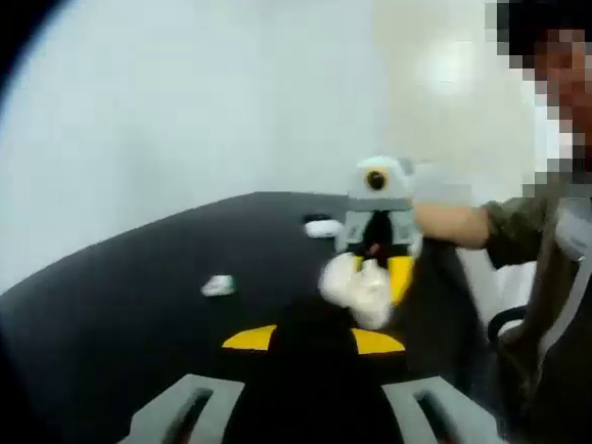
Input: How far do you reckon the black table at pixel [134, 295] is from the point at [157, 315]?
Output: Looks like 6.2 cm.
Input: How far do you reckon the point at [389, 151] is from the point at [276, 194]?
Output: Looks like 45.3 cm.
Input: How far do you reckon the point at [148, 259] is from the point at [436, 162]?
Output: Looks like 85.8 cm.
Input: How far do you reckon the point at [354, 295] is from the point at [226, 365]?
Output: Looks like 10.5 cm.
